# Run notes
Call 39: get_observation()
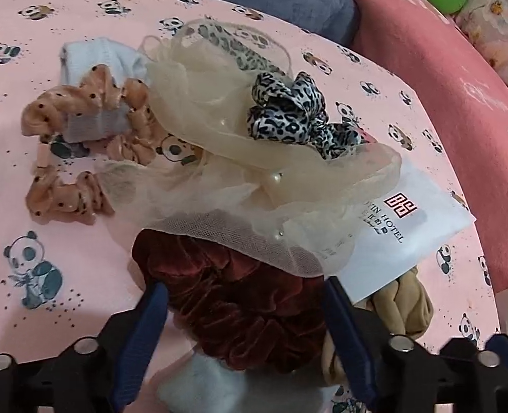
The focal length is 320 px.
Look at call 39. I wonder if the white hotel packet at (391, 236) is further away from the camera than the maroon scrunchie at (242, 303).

yes

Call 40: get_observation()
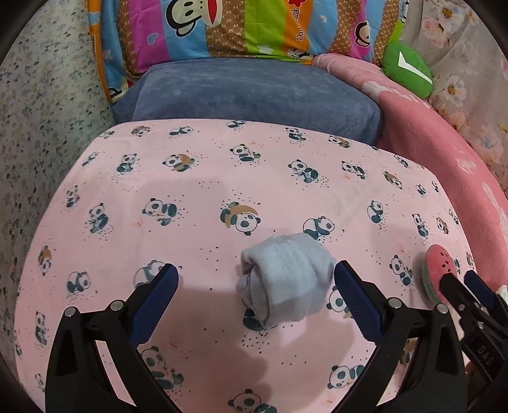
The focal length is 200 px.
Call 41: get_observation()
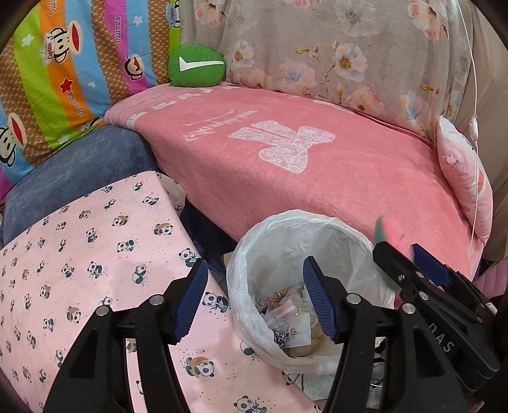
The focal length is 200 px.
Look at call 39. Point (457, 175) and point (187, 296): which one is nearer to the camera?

point (187, 296)

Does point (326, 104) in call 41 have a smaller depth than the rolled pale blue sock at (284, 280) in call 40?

no

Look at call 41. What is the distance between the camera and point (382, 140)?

about 55.9 cm

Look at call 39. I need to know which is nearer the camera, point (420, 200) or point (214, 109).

point (214, 109)

